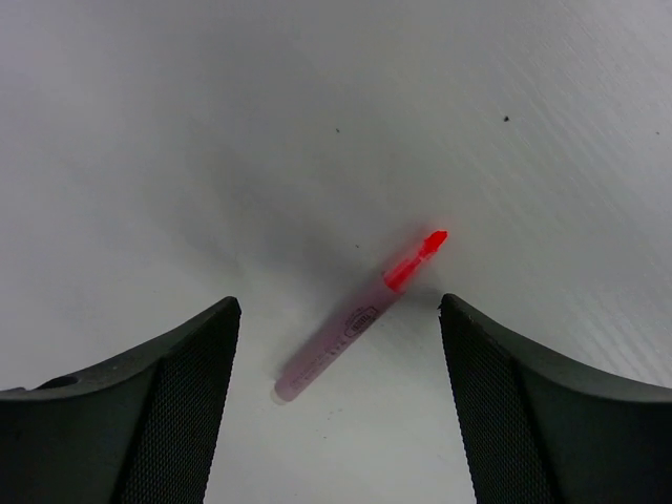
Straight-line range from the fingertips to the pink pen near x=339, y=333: 0.7in.
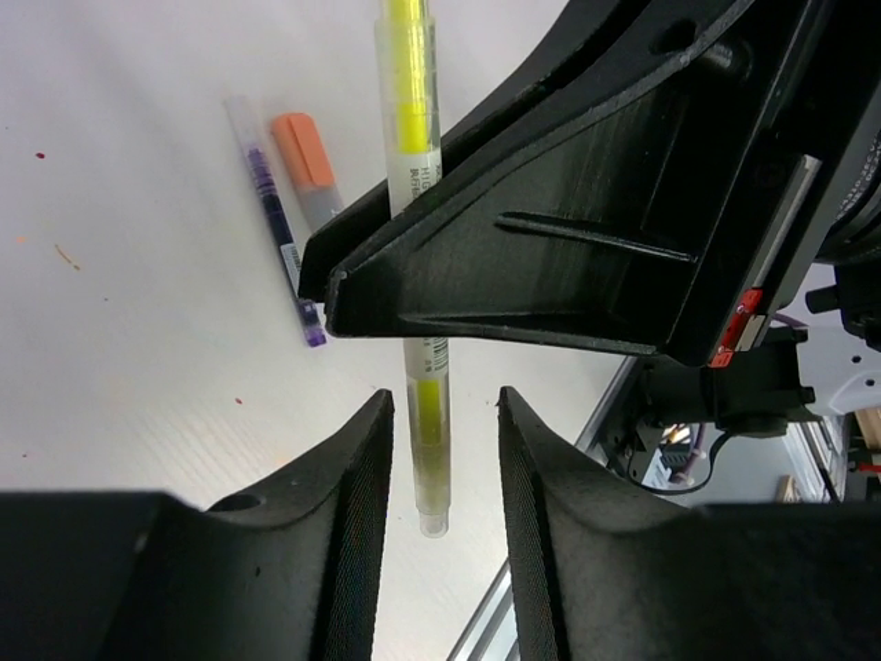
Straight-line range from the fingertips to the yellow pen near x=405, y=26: 3.6in.
